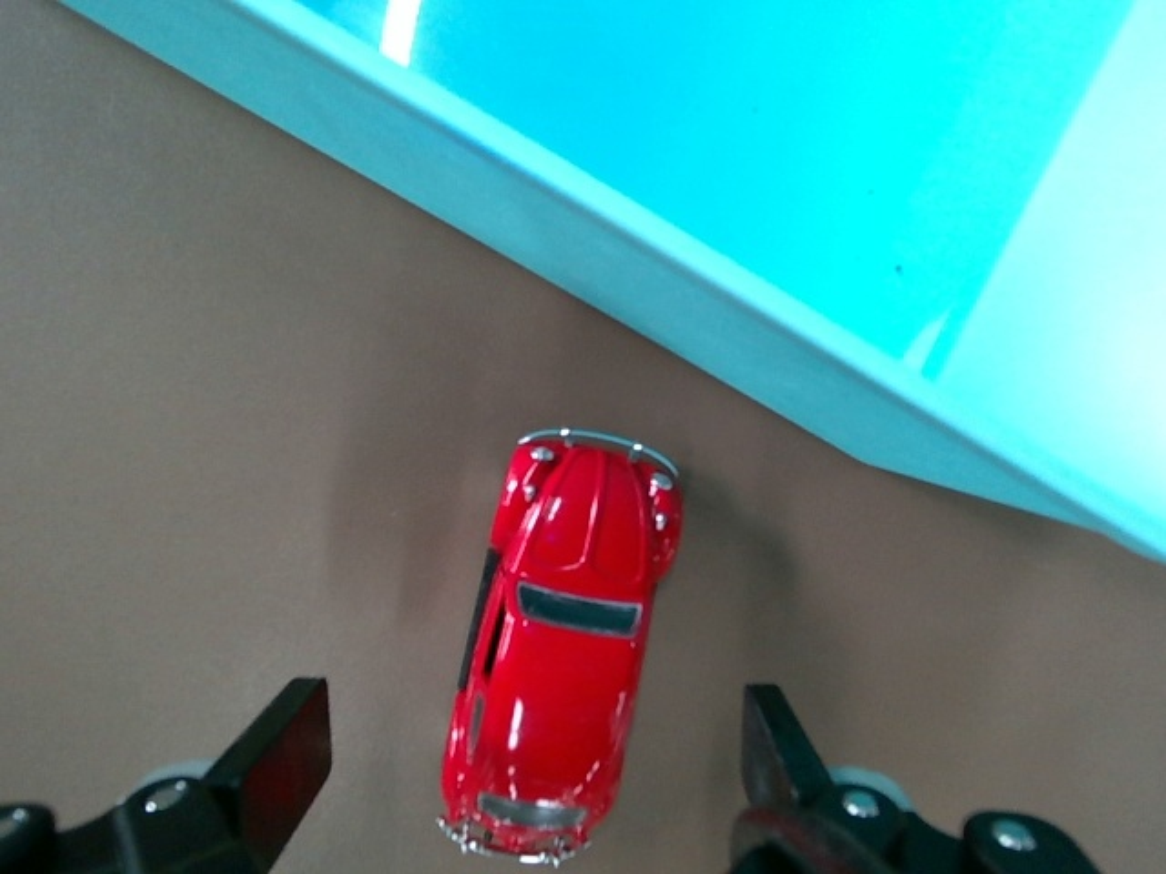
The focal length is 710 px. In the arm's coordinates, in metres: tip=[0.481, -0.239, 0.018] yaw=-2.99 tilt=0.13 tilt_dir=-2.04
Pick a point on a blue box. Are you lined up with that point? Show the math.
Blue box: pixel (766, 219)
Where the gripper would land: (541, 696)
Offset right in the image ≈ 0.061 m
Offset up in the image ≈ 0.117 m
Image right, in the arm's axes = (cos(yaw), sin(yaw)) = (cos(-2.99), sin(-2.99)) = (-0.989, -0.151)
Image up, in the arm's axes = (-sin(yaw), cos(yaw)) = (0.151, -0.989)
Move = offset right * image right + offset up * image up = 0.061 * (-0.989, -0.151) + 0.117 * (0.151, -0.989) = (-0.043, -0.125) m
Goal = tip + move = (0.481, -0.239) + (-0.043, -0.125) = (0.438, -0.364) m
Distance to move = sqrt((-0.043)^2 + (-0.125)^2) = 0.132 m
Lined up (within 0.02 m)? 0.132 >= 0.02, so no
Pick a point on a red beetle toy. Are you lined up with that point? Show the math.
Red beetle toy: pixel (562, 641)
Where the gripper would land: (541, 696)
Offset right in the image ≈ 0.004 m
Offset up in the image ≈ 0.022 m
Image right, in the arm's axes = (cos(yaw), sin(yaw)) = (cos(-2.99), sin(-2.99)) = (-0.989, -0.151)
Image up, in the arm's axes = (-sin(yaw), cos(yaw)) = (0.151, -0.989)
Move = offset right * image right + offset up * image up = 0.004 * (-0.989, -0.151) + 0.022 * (0.151, -0.989) = (-0.001, -0.022) m
Goal = tip + move = (0.481, -0.239) + (-0.001, -0.022) = (0.480, -0.261) m
Distance to move = sqrt((-0.001)^2 + (-0.022)^2) = 0.022 m
Lined up (within 0.02 m)? 0.022 >= 0.02, so no
